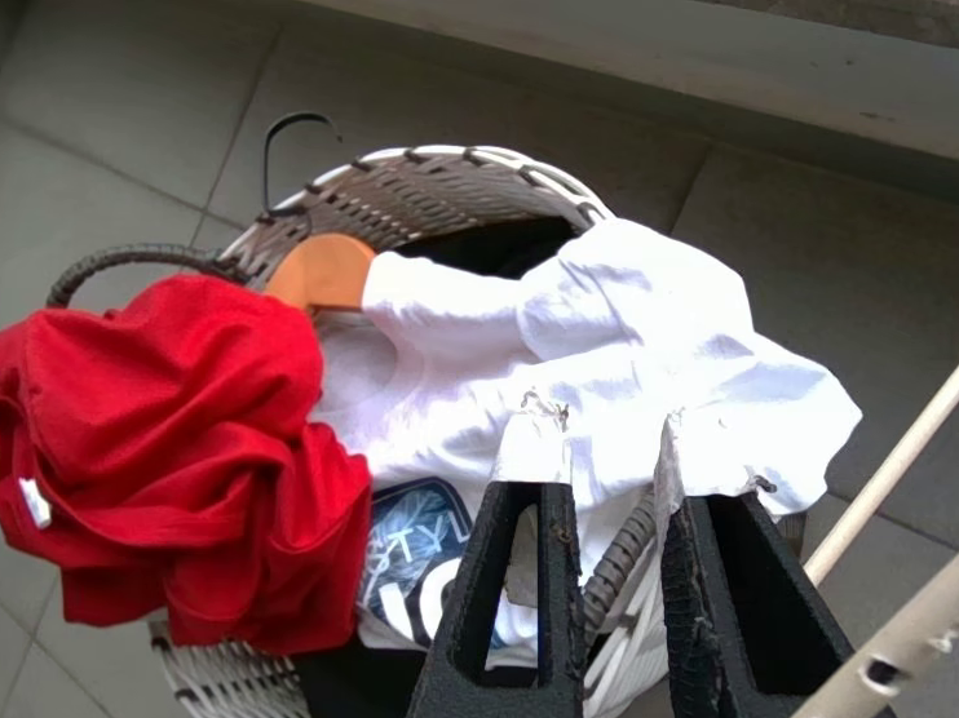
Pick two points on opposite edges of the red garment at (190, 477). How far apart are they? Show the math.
Physical size ≈ 15.9 cm
Endpoints: (15, 547), (321, 425)
Size in the image = √((321 - 15)² + (547 - 425)²) = 329 px
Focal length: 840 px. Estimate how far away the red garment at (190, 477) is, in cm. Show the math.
Depth = focal length × physical size / size in the image = 840 × 15.9 / 329 = 40.6 cm
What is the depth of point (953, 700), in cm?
59.3
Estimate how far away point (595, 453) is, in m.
0.333
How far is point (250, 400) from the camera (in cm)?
40.1
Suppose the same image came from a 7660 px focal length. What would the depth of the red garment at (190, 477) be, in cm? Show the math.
Depth = focal length × physical size / size in the image = 7660 × 15.9 / 329 = 370.2 cm
